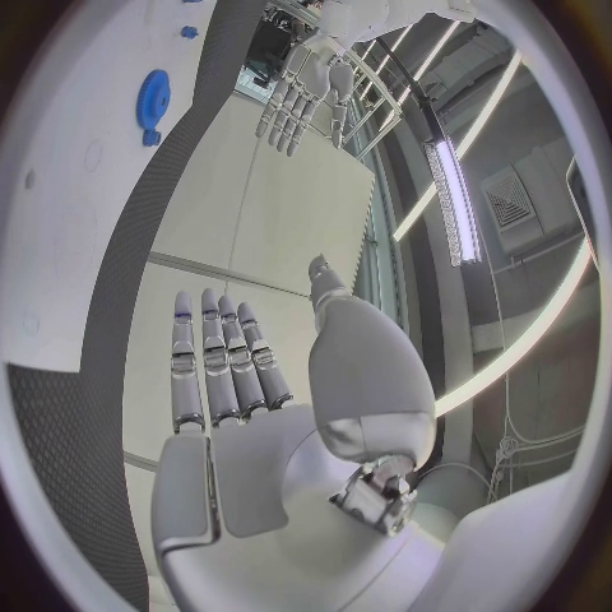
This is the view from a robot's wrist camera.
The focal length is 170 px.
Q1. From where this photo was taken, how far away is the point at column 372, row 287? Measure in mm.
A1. Somewhere near 1908 millimeters.

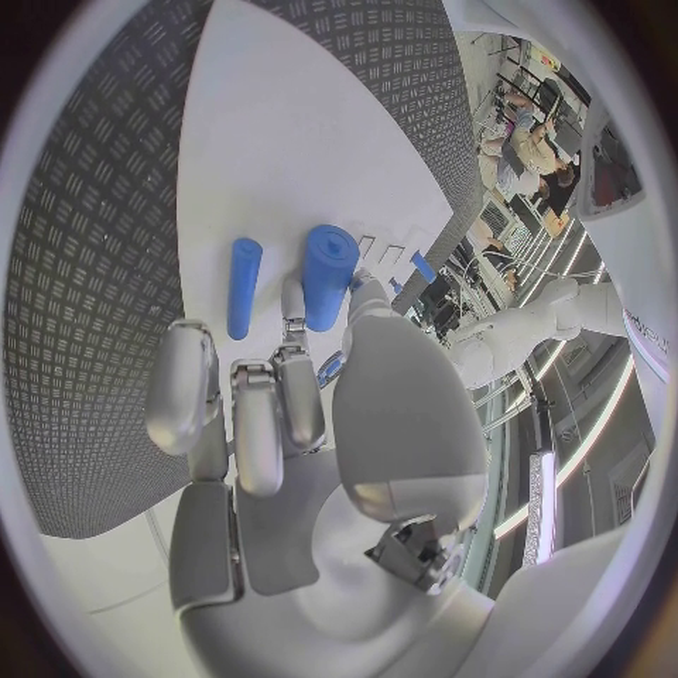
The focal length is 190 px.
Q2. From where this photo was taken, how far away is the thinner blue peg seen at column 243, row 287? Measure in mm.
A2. Somewhere near 84 millimeters.

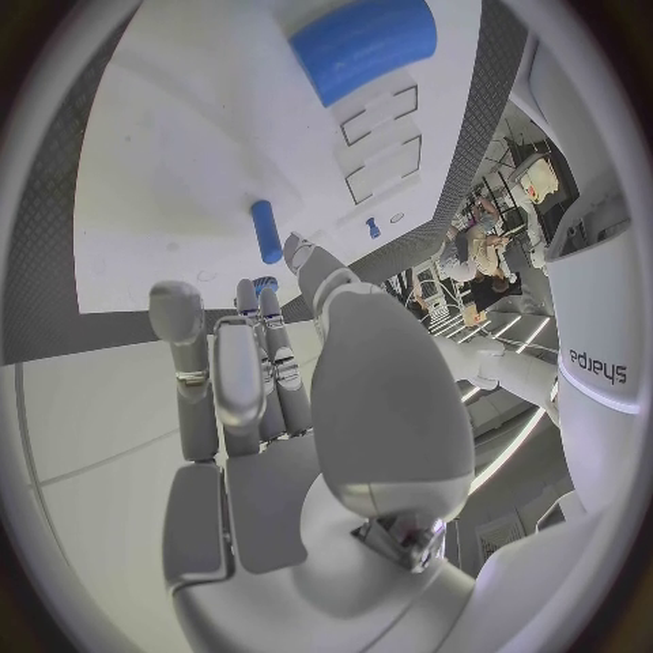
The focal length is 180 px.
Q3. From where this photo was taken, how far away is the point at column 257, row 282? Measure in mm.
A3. Somewhere near 247 millimeters.

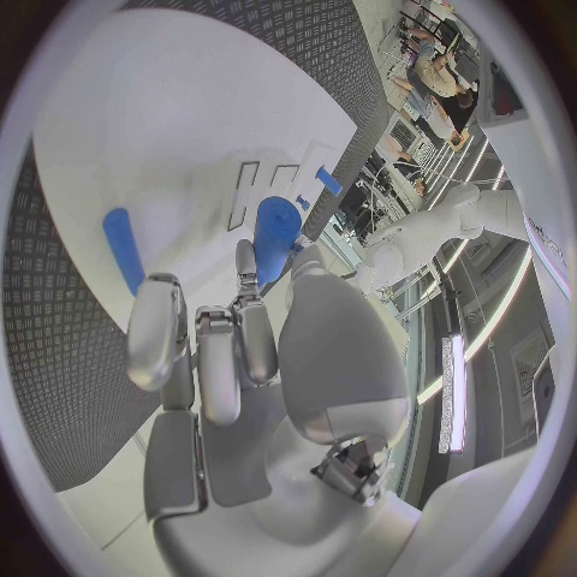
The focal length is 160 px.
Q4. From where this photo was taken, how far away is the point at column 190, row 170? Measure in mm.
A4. Somewhere near 81 millimeters.

